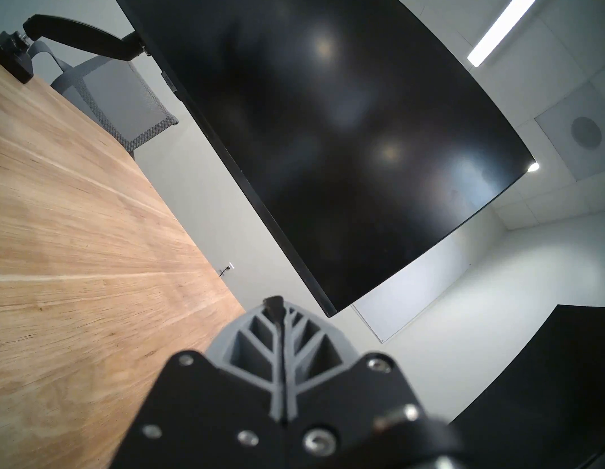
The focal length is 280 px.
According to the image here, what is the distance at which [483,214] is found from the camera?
279.2 cm

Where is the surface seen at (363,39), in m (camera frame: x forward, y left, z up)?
(0.360, -0.089, 0.274)

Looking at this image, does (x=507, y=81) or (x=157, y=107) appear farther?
(x=507, y=81)

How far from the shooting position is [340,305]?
346mm

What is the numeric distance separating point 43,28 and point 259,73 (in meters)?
0.42

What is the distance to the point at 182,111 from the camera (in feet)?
8.48

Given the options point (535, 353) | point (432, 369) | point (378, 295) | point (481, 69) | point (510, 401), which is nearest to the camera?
point (510, 401)

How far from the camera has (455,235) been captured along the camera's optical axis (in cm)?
274.7

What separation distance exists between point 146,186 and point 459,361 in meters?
1.97

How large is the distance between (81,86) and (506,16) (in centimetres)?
238.5

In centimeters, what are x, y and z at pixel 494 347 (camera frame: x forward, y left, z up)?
(153.5, -115.3, -67.5)

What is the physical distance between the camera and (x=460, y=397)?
1.39m

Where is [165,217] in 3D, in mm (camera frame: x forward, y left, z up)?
(712, 373, 47)

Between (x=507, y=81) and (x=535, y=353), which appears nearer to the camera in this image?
(x=535, y=353)

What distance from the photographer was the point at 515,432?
81.7cm

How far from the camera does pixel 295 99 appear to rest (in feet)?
1.19

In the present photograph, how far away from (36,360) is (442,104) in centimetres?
49.8

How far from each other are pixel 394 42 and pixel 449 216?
0.827 ft

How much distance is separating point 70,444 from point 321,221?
12.66 inches

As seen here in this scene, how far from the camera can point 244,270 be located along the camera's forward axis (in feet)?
8.55

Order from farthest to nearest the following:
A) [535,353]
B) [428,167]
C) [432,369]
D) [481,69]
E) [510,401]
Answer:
[481,69]
[432,369]
[535,353]
[510,401]
[428,167]

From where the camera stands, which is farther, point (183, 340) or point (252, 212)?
point (252, 212)

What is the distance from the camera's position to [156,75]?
2.06m
